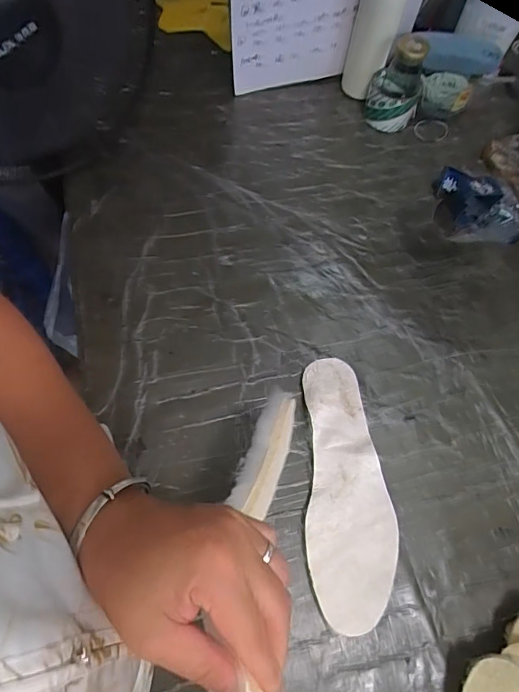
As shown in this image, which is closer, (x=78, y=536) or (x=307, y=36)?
(x=78, y=536)

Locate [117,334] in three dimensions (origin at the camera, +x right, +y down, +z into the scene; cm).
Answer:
(-18.0, -1.5, 56.3)

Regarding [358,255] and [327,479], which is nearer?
[327,479]

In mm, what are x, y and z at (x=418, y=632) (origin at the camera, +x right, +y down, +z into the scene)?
(159, 287, 443)

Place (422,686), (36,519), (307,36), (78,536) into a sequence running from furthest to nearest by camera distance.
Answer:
(307,36), (422,686), (78,536), (36,519)

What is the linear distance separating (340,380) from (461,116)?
56.6 cm

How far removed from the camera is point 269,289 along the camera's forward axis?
605mm

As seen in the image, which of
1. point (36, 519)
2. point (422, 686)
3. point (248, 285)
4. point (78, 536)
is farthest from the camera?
point (248, 285)

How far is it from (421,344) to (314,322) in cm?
14.3

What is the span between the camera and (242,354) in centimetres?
56.1

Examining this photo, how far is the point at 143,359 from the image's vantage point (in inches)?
21.81

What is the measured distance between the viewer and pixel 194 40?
0.823 metres

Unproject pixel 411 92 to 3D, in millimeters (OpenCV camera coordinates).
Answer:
(243, -408, 713)

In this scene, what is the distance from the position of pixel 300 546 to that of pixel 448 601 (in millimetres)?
159

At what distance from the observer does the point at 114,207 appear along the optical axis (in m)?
0.646

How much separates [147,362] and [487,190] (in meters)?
0.438

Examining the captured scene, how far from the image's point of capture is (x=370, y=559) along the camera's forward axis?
1.500ft

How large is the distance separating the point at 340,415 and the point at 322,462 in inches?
2.39

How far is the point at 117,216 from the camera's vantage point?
0.643 m

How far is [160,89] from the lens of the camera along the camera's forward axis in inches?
30.32

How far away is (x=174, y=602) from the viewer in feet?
0.705

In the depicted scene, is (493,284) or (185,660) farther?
(493,284)

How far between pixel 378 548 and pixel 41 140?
26.42 inches
